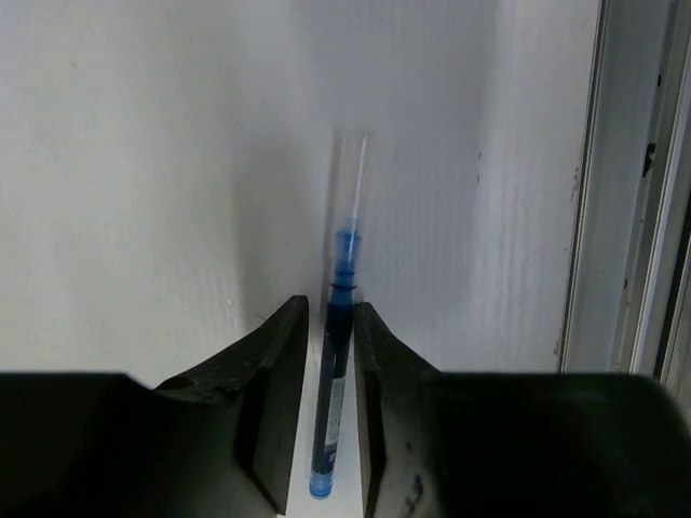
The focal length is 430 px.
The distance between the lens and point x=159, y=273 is 145 mm.
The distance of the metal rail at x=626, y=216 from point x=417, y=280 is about 73 mm.
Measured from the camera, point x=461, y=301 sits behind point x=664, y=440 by 119 mm.
